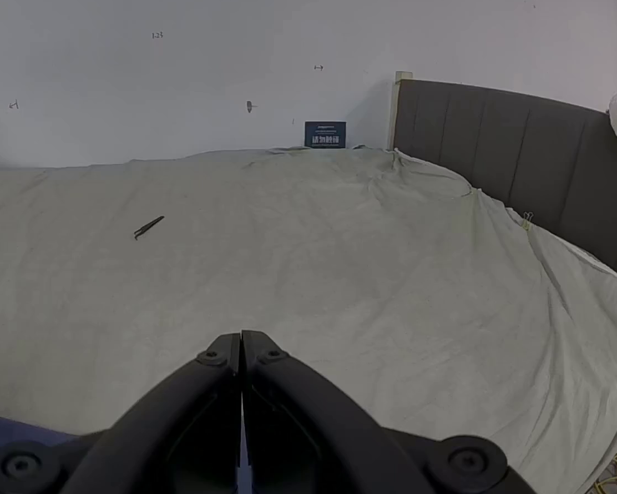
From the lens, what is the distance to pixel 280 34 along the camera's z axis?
97.5 centimetres

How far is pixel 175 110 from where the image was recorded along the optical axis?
1003 millimetres

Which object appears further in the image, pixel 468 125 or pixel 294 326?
pixel 468 125

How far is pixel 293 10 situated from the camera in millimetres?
942

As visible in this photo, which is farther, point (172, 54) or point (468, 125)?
point (172, 54)

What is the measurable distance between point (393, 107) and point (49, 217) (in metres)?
1.246

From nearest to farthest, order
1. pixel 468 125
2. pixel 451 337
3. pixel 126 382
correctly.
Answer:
pixel 126 382 → pixel 451 337 → pixel 468 125

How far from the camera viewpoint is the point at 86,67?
2.670ft

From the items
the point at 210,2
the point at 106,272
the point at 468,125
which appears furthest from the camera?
the point at 210,2

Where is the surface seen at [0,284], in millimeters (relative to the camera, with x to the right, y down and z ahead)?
(-479, 85, 337)

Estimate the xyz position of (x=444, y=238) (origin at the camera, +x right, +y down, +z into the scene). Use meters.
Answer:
(0.269, -0.009, 0.594)

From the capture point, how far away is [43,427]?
0.670 ft

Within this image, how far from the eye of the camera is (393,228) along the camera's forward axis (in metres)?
0.629

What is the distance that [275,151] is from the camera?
1.088 m

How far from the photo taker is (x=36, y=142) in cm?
87.3

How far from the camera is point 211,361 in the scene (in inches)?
3.40

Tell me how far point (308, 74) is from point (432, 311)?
1001 millimetres

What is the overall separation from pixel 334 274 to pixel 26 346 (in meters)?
0.445

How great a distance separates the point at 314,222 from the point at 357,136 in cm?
77.7

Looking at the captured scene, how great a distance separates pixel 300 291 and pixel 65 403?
33.3cm

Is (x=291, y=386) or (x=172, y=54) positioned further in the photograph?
(x=172, y=54)

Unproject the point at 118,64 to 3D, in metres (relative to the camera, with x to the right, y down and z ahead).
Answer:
(-0.666, -0.648, 0.850)

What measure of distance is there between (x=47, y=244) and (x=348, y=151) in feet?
3.278
